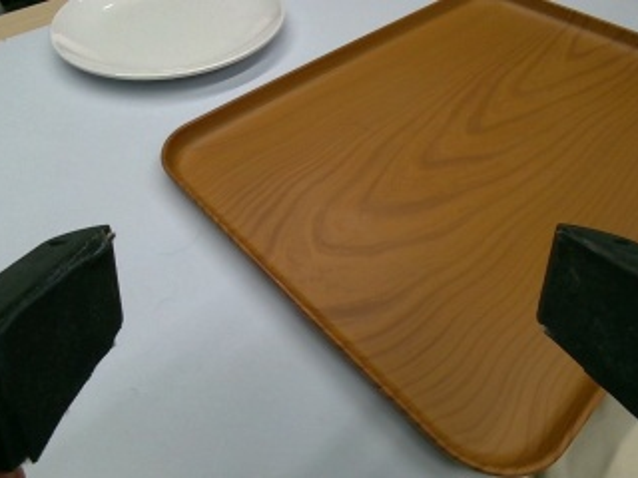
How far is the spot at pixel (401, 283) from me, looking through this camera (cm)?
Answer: 22.5 centimetres
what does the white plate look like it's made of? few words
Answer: glazed ceramic or similar
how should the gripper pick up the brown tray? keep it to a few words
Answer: grip the raised rim, keep level
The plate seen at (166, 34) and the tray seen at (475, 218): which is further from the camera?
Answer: The plate
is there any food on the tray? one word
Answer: no
